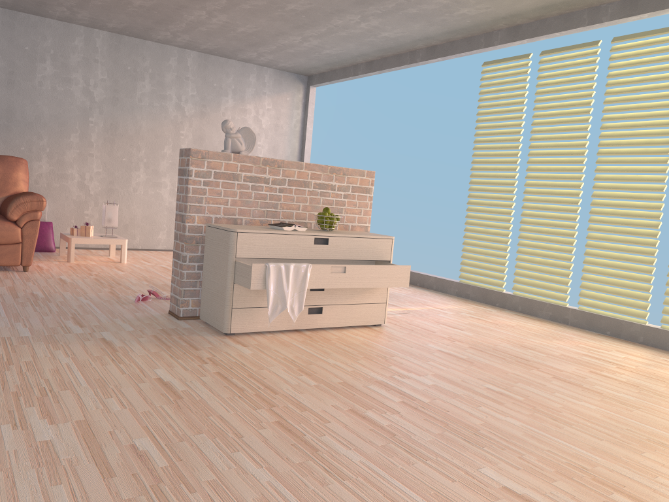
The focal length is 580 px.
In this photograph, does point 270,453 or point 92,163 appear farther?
point 92,163

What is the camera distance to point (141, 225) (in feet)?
22.9

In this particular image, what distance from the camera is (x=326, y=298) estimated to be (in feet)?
11.9

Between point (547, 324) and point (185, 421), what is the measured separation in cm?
331

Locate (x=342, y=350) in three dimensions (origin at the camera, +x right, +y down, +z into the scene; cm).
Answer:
(4, 55, 320)

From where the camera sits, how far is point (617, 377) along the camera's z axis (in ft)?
10.3

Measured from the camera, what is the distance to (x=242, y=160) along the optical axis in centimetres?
369

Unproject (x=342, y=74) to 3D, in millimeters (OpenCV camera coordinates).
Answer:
(103, -2222, 7285)

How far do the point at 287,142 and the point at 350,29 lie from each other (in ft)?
8.33

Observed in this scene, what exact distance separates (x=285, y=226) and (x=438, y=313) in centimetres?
169

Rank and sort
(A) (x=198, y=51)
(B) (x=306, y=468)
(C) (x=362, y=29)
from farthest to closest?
1. (A) (x=198, y=51)
2. (C) (x=362, y=29)
3. (B) (x=306, y=468)

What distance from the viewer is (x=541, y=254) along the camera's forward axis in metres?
4.84

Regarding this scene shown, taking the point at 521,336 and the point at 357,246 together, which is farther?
the point at 521,336

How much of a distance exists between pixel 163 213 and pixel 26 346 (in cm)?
450

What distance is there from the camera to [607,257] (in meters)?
4.35

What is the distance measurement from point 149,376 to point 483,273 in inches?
142

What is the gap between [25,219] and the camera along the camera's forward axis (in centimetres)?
475

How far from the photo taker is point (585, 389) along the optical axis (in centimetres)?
287

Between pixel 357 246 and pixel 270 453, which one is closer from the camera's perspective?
pixel 270 453

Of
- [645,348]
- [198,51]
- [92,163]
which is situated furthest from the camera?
[198,51]

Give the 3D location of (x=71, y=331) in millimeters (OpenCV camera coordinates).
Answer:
(-1407, 432, 3100)

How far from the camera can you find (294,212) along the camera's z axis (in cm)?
395

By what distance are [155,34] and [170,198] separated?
1.89m
